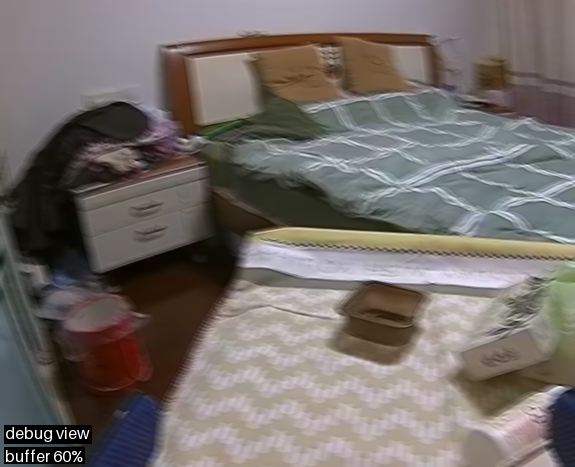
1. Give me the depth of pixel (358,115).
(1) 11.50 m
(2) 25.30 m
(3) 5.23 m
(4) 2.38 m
(4) 2.38 m
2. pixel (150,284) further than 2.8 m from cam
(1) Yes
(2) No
(2) No
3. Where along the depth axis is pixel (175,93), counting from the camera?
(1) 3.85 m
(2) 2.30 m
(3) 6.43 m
(2) 2.30 m
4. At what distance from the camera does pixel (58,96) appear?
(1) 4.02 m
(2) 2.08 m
(2) 2.08 m
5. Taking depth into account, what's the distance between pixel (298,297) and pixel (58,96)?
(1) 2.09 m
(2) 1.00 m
(1) 2.09 m
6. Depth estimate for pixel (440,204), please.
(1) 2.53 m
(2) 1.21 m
(2) 1.21 m
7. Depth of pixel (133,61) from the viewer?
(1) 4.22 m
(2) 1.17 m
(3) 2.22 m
(3) 2.22 m
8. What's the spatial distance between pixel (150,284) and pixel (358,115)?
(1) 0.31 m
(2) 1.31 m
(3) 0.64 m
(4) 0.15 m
(2) 1.31 m
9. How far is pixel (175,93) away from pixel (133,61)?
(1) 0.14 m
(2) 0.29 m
(2) 0.29 m
